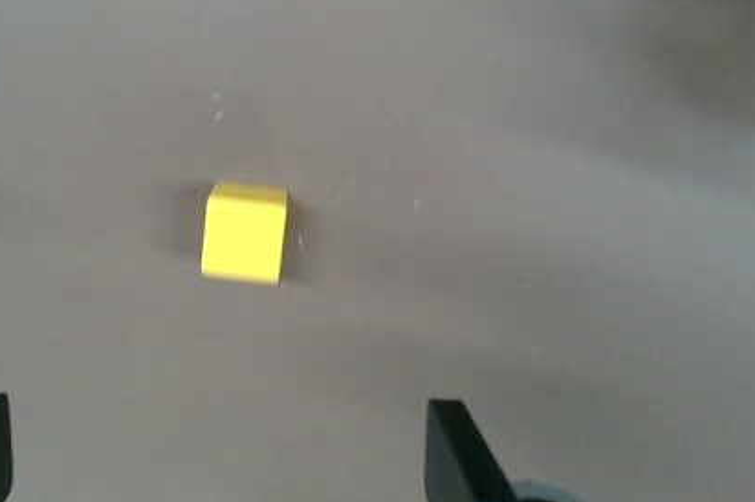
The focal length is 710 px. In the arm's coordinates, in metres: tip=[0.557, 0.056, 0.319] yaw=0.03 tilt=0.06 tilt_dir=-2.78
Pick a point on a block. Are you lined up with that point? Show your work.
Block: at (242, 231)
Where the gripper would land: (278, 180)
Error right in the picture ≈ -0.021 m
Error up in the picture ≈ -0.024 m
Picture right, in the arm's axes = (cos(yaw), sin(yaw)) = (cos(0.03), sin(0.03)) = (1.000, 0.030)
Picture up, in the arm's axes = (-sin(yaw), cos(yaw)) = (-0.030, 1.000)
Move = error right × picture right + error up × picture up = -0.021 × (1.000, 0.030) + (-0.024) × (-0.030, 1.000) = (-0.020, -0.025) m
Goal = tip + move = (0.557, 0.056) + (-0.020, -0.025) = (0.537, 0.031) m
Distance to move = √((-0.020)² + (-0.025)²) = 0.032 m
Lined up (within 0.02 m)? 0.032 ≥ 0.02, so no
